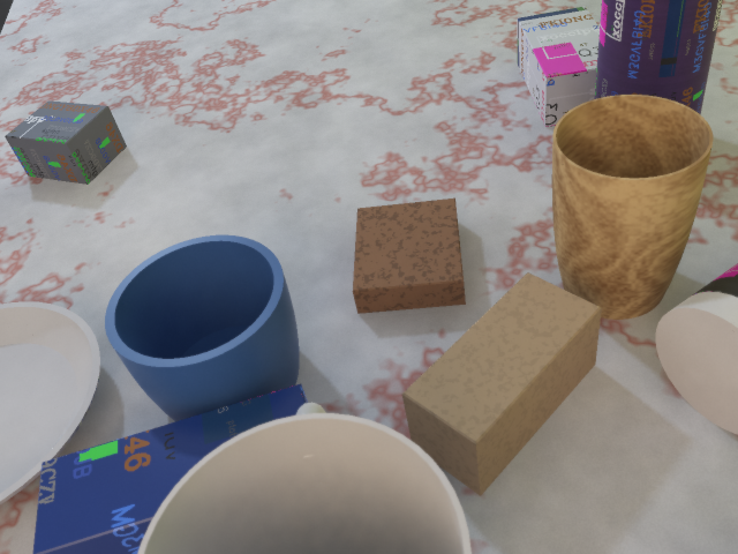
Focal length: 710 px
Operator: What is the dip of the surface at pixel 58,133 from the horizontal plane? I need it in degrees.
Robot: 0
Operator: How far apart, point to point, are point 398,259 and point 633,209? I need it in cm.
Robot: 14.5
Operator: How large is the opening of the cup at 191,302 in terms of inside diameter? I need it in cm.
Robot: 8.3
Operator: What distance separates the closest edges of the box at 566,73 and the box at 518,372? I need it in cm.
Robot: 20.3
